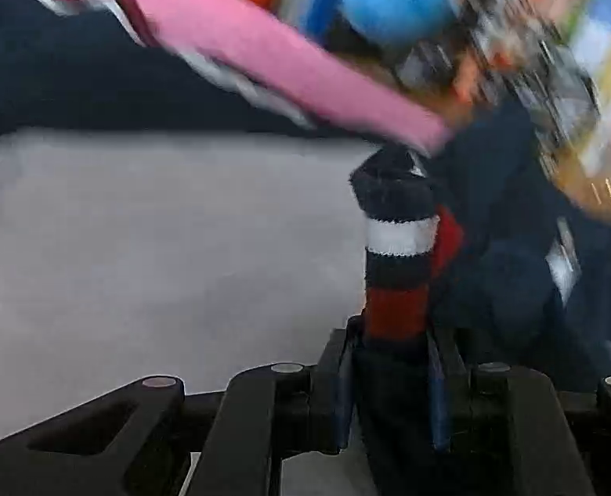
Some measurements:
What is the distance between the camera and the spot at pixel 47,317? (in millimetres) That's 165 mm.
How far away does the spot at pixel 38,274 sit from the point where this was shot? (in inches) It's roughly 7.0 in from the lens.
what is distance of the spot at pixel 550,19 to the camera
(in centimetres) About 37.7 cm.
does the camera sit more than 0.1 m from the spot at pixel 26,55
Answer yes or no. Yes
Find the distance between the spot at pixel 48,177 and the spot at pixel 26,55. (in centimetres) roughly 10.2 cm
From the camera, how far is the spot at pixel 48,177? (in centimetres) Its depth is about 21.2 cm.
